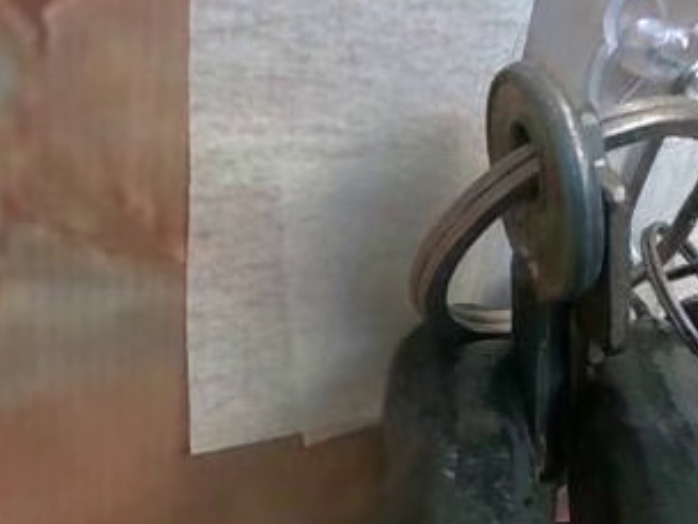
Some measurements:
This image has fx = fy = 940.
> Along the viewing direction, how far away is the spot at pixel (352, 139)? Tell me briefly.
From the viewpoint of this photo, the spot at pixel (352, 139) is 9.3 cm away.
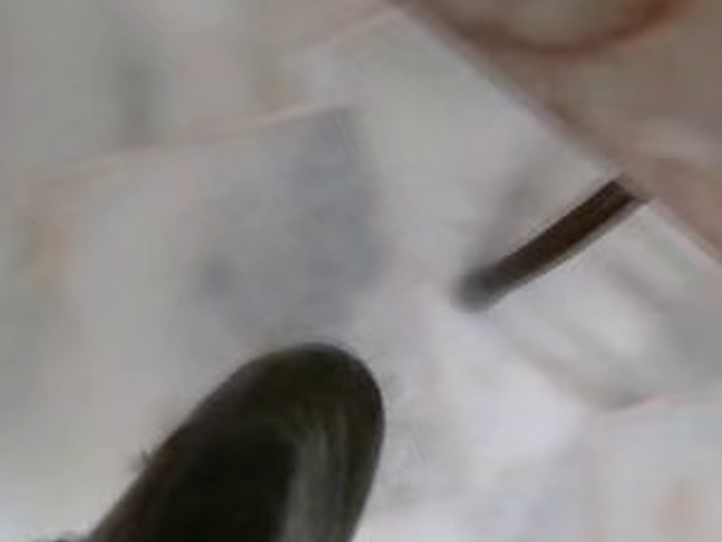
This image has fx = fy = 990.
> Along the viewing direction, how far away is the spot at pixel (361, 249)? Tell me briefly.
From the viewpoint of this photo, the spot at pixel (361, 249) is 62.7 cm away.
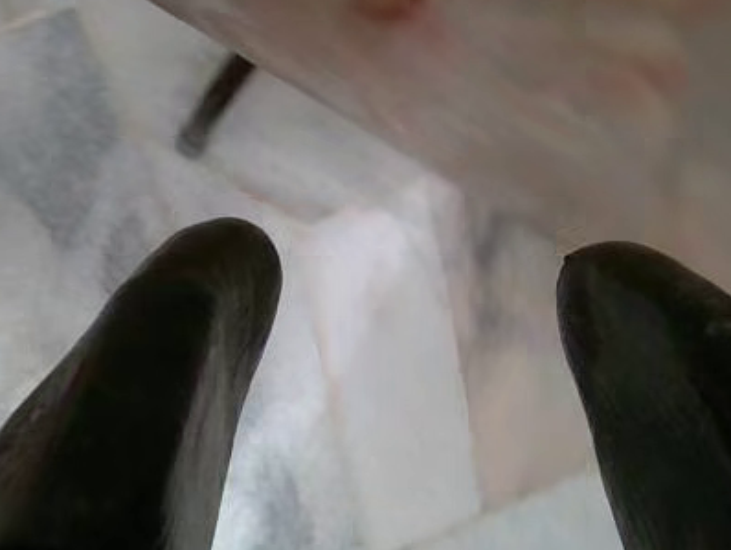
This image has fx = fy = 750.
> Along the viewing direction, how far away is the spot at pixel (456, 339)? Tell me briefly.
From the viewpoint of this photo, the spot at pixel (456, 339) is 67.1 cm away.
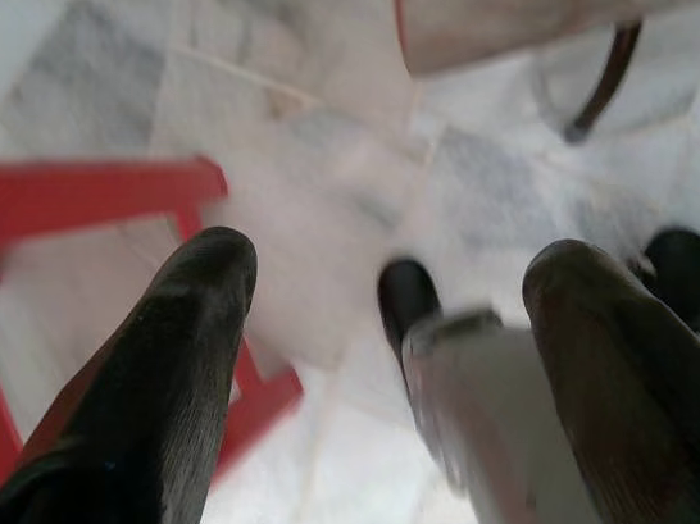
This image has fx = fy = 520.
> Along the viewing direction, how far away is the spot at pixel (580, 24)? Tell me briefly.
From the viewpoint of this photo, the spot at pixel (580, 24) is 32.6 cm away.
